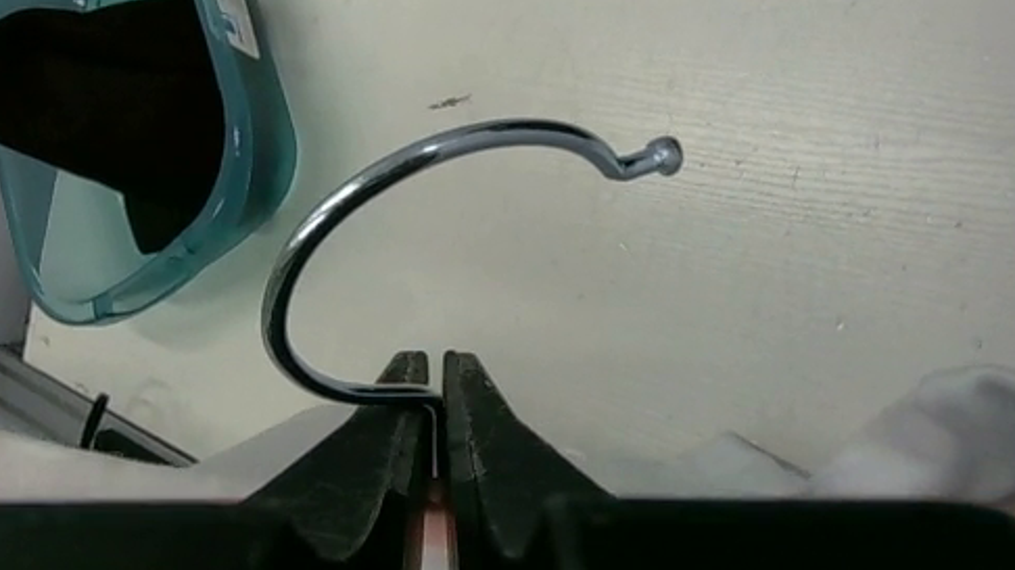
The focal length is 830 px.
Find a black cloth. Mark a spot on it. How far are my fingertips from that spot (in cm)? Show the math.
Where the fingertips would meet: at (420, 357), depth ~ 14.9 cm
Black cloth: at (103, 95), depth ~ 50.4 cm
Forward = object depth - fingertip depth = 50.4 - 14.9 = 35.5 cm
Right of the fingertips ~ -20.2 cm
Down from the fingertips ~ -11.7 cm
Total distance = sqrt(forward**2 + right**2 + down**2) = sqrt(35.5**2 + (-20.2)**2 + (-11.7)**2) = 42.5 cm
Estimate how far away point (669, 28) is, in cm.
42.5
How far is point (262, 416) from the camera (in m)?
0.573
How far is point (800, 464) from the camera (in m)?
0.379
